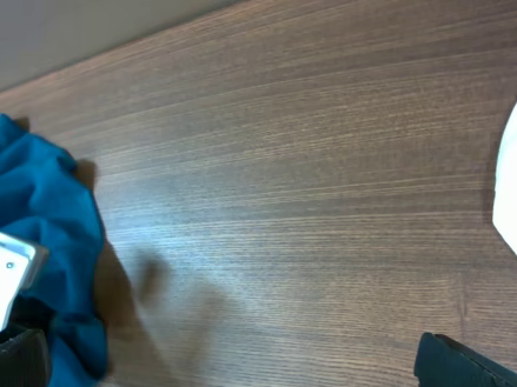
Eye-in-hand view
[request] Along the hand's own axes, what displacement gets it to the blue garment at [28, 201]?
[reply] 25.4 centimetres to the left / 10.6 centimetres down / 34.0 centimetres forward.
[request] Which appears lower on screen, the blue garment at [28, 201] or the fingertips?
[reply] The fingertips.
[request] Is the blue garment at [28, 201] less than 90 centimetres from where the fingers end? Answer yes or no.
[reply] Yes.
